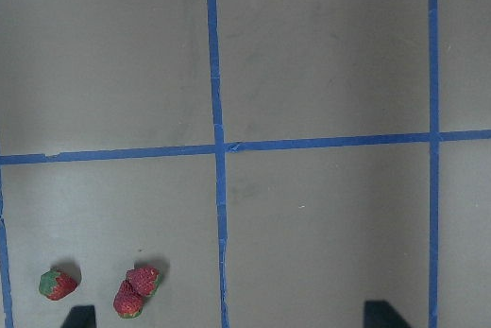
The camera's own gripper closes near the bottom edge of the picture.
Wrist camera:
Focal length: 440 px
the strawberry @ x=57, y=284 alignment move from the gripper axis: Left 15.9 centimetres and down 10.9 centimetres.
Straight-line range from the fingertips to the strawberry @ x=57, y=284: 34.8 centimetres.
